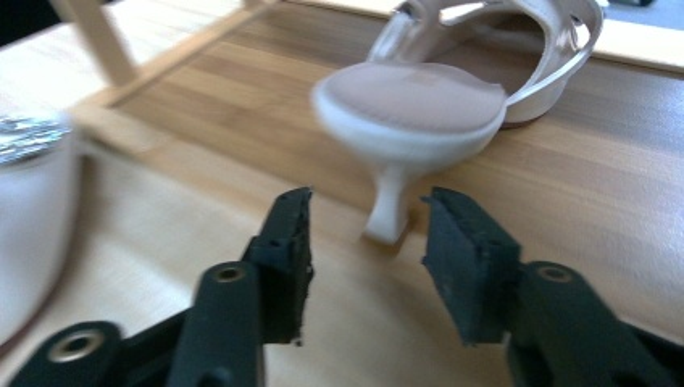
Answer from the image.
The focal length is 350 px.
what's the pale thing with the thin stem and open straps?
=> it's a heeled sandal.
Which has the lower depth value, the point at (558, 252) or the spot at (257, 118)? Return JSON.
=> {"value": "point at (558, 252)"}
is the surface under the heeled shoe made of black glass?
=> no, it's a brown wooden surface.
How far does the point at (378, 16) lie from the point of view of this shot (centimetres)? Return JSON.
=> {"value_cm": 29.3}
What's the length of the vector from the spot at (257, 118) to the point at (225, 216) (centimetres)? Return JSON.
=> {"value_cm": 6.9}
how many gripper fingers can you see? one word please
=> two
Which is at a greater distance from the camera, the point at (212, 86) or the point at (112, 291)? Return JSON.
=> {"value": "point at (212, 86)"}
